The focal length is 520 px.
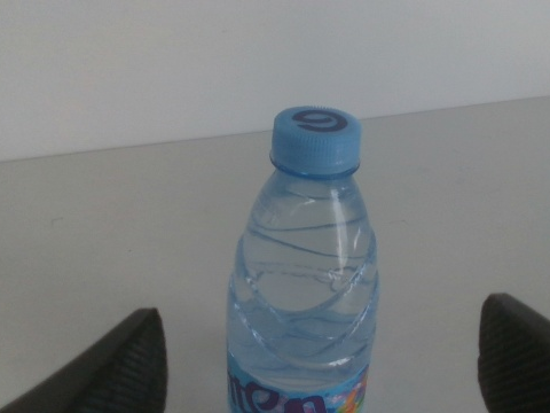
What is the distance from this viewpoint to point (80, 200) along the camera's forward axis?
454 millimetres

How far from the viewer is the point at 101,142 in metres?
0.538

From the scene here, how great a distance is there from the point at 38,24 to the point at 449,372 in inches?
16.78

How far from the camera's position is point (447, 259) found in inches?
15.40

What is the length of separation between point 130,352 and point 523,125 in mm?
645

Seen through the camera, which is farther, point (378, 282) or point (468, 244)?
point (468, 244)

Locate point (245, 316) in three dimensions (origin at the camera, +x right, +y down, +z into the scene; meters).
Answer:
(-0.014, 0.054, 0.259)

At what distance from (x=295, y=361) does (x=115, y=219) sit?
0.781ft

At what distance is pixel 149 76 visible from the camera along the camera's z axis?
517mm

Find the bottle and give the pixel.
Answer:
(308, 264)

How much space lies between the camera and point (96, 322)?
0.329 meters

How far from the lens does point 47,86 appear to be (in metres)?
0.491

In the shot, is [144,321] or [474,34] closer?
[144,321]

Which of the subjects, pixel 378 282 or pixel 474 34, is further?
pixel 474 34

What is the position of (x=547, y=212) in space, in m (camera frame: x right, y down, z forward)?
(0.245, 0.006, 0.453)

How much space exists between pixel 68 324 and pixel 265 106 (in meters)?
0.329

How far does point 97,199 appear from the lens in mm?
456

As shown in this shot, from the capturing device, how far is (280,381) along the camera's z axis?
0.758 ft
